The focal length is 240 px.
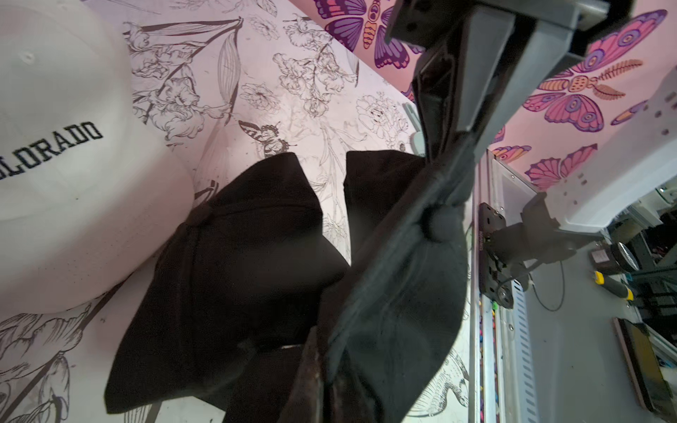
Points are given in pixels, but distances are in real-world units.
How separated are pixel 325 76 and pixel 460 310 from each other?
1.559ft

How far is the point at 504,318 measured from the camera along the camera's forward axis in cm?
41.1

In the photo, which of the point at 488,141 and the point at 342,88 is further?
the point at 342,88

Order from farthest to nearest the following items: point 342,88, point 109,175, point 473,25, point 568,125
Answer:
1. point 568,125
2. point 342,88
3. point 109,175
4. point 473,25

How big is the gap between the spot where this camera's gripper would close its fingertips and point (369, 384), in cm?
2.6

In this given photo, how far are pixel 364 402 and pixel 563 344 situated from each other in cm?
61.5

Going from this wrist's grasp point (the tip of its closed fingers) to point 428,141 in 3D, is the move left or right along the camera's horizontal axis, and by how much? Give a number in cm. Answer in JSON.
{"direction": "right", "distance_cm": 6.2}

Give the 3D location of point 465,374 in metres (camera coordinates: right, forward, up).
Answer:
(0.198, 0.338, -0.224)

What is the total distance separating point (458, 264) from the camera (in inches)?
4.38

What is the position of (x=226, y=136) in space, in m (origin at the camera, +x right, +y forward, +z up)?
(-0.139, 0.329, 0.091)

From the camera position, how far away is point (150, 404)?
0.645ft

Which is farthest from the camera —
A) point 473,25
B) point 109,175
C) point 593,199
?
point 593,199

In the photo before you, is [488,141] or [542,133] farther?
[542,133]

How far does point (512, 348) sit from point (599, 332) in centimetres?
31.0

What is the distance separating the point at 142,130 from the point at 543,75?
0.340 m

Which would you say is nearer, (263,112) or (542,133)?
(263,112)

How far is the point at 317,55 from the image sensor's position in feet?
1.631

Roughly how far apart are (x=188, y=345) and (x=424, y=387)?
13.7 cm

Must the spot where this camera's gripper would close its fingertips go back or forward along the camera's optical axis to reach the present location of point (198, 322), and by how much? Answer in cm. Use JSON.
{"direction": "forward", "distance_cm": 5.8}

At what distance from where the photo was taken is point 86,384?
187mm

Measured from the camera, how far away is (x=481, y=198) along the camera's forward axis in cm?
53.8

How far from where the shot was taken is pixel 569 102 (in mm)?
508

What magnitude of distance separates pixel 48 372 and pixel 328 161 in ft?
1.162

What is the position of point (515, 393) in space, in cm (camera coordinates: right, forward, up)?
(28.5, 35.8, -26.4)

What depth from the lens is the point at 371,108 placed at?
0.504m

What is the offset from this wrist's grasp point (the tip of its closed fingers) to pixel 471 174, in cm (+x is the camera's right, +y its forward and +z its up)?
(6.8, 1.6, 6.5)

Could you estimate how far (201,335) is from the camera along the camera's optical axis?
0.498 ft
